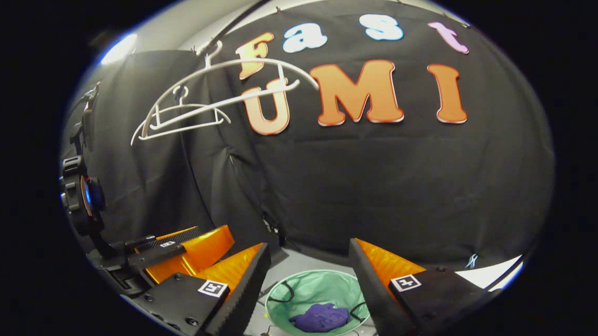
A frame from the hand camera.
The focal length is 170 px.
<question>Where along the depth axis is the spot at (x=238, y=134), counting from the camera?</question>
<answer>Around 101.8 centimetres</answer>
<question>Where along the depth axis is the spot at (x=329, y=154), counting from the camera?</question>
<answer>Around 77.3 centimetres</answer>
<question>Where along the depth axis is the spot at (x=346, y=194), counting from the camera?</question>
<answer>Around 80.5 centimetres</answer>
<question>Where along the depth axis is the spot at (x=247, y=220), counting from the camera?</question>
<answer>Around 112.6 centimetres</answer>
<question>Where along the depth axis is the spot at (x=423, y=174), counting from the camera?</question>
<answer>Around 59.4 centimetres</answer>
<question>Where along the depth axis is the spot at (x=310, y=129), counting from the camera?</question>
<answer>Around 76.8 centimetres</answer>
